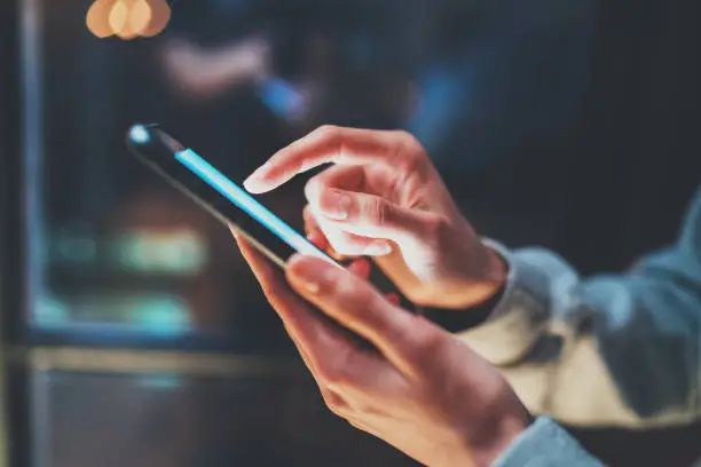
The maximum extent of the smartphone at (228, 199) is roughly 143 millimetres.
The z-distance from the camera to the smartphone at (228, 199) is 402 millimetres.
